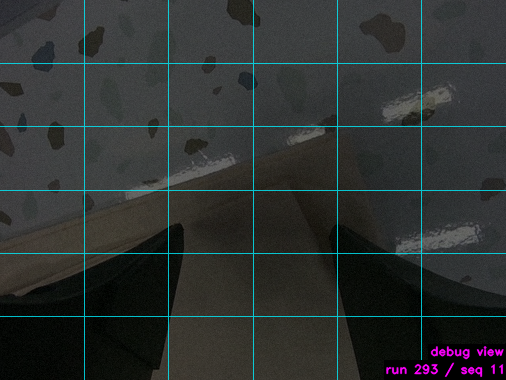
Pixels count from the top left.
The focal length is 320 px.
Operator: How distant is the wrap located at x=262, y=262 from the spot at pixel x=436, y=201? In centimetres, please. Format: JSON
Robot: {"answer_cm": 8.7}
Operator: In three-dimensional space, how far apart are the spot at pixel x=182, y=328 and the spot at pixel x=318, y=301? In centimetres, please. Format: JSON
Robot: {"answer_cm": 8.3}
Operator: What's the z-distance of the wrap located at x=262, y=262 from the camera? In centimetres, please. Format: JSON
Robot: {"answer_cm": 16.3}
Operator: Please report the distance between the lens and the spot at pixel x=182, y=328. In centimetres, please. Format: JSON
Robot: {"answer_cm": 18.5}
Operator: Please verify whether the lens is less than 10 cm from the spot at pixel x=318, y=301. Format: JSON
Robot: {"answer": false}
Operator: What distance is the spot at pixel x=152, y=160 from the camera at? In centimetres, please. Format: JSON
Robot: {"answer_cm": 16.9}
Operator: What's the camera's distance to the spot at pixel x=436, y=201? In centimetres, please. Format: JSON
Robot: {"answer_cm": 13.7}
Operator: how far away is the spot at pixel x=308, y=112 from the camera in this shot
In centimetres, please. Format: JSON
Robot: {"answer_cm": 14.4}
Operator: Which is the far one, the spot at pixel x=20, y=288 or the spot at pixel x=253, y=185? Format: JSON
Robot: {"answer": "spot at pixel x=20, y=288"}
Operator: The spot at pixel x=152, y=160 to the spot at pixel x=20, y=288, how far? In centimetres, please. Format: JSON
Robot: {"answer_cm": 13.8}
